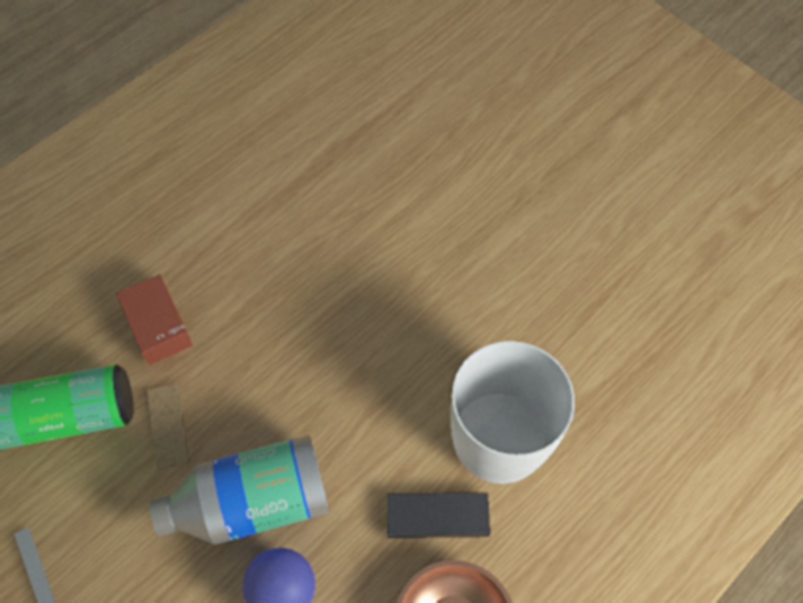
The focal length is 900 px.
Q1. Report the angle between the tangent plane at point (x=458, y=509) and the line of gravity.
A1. 90 deg.

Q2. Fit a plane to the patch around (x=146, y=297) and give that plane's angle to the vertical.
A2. 90 deg.

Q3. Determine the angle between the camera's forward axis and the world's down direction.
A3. 26 deg.

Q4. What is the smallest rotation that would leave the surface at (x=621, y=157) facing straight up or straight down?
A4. 0 deg.

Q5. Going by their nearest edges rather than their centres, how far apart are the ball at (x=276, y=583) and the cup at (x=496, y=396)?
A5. 150 millimeters.

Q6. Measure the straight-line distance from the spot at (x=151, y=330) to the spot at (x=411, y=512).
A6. 279 millimeters.

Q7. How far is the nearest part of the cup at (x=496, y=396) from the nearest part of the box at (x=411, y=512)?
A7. 11 millimeters.

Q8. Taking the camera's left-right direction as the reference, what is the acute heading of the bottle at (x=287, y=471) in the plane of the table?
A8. 16 deg.

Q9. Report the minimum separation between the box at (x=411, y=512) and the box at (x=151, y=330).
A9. 226 millimeters.

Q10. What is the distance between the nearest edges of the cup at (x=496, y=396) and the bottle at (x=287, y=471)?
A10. 112 millimeters.

